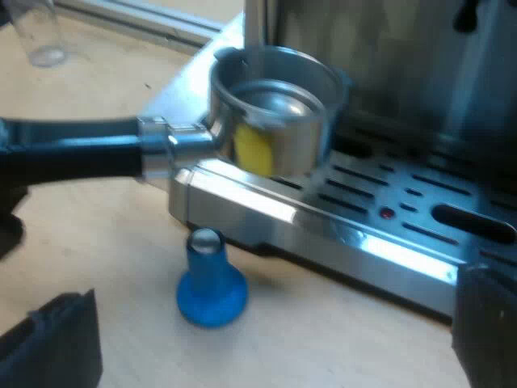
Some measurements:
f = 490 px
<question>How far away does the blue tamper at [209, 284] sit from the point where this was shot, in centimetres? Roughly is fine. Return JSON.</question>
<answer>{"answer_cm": 32}</answer>
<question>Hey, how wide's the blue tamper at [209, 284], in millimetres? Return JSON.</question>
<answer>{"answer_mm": 47}</answer>
